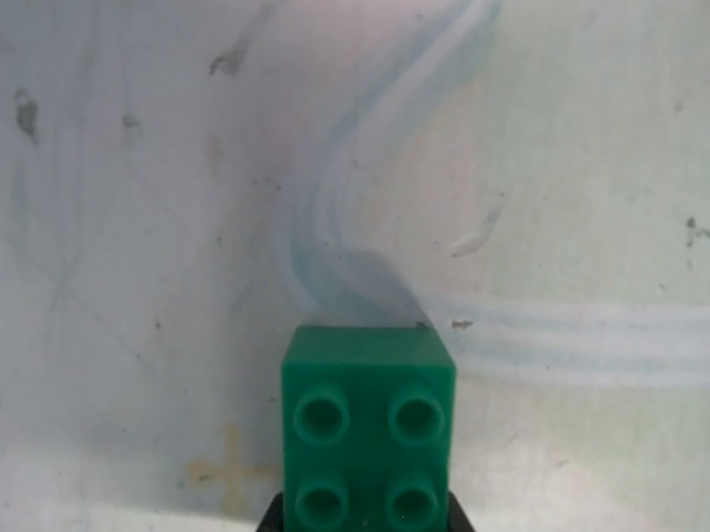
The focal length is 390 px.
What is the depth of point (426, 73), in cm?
8.0
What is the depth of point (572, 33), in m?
0.078
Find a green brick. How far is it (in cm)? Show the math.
Pixel: (366, 379)
Endpoints: (285, 463), (448, 463)
Span in the image = 448 - 285 = 163 px
True span ~ 3.0 cm
Distance from the camera = focal length * true span / span in the image = 390 * 3.0 / 163 = 7.2 cm
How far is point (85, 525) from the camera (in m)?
0.100
